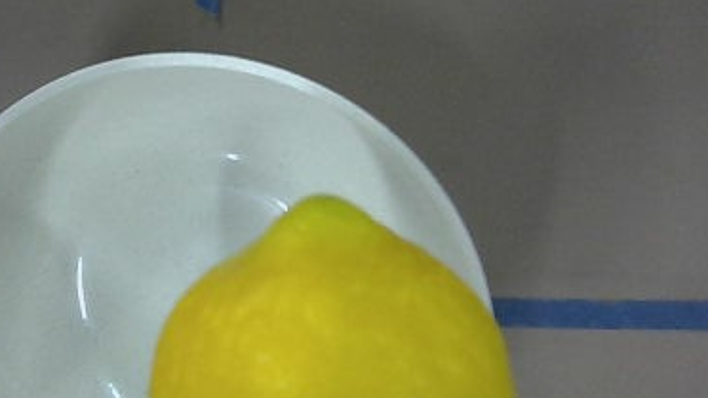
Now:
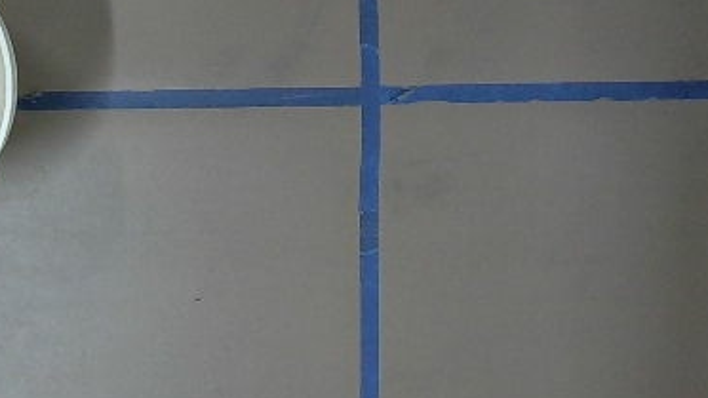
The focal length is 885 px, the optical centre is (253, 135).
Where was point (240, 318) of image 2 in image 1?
out of view
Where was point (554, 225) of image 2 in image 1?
out of view
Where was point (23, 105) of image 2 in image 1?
hidden
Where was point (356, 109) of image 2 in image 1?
out of view
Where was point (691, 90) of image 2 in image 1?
out of view
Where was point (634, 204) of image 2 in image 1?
out of view
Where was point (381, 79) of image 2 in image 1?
out of view
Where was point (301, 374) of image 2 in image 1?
out of view
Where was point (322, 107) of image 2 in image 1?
out of view
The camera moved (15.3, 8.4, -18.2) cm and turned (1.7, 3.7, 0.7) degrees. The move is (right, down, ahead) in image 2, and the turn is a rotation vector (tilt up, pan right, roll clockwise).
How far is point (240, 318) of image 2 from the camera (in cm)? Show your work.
Match in image 1: out of view, so can't triangulate
Depth by eye: about 48.2 cm
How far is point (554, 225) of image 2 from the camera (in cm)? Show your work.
Match in image 1: out of view, so can't triangulate
Depth by eye: about 47.3 cm
